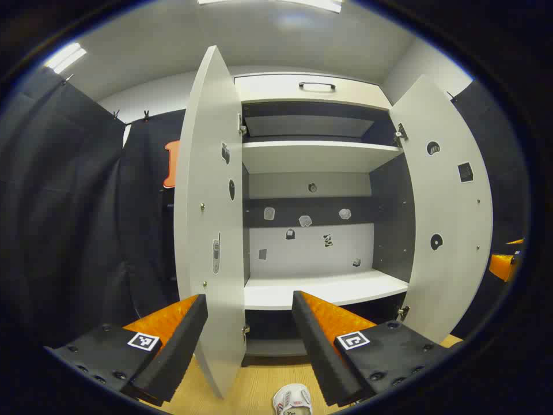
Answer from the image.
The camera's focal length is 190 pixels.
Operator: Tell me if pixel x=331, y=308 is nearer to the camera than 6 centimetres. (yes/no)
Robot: No.
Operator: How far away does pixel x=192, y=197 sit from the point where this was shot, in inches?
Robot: 7.1
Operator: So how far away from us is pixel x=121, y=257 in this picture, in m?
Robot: 0.753
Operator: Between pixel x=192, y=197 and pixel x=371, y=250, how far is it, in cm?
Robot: 80.7
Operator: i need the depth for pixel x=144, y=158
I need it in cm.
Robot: 90.0
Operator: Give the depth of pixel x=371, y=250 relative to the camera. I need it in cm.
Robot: 74.5
